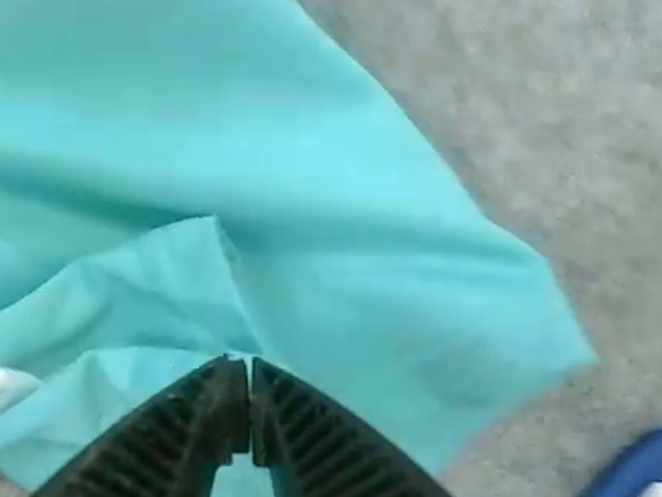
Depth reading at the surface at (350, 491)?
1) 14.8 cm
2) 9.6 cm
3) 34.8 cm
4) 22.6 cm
2
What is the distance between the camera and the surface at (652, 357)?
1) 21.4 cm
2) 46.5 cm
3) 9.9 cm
1
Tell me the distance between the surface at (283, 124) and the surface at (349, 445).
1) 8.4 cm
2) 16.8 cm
1
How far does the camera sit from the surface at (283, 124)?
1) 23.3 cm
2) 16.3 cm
2
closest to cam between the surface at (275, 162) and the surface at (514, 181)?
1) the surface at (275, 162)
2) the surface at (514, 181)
1
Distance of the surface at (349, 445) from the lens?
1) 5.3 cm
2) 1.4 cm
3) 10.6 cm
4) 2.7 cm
3
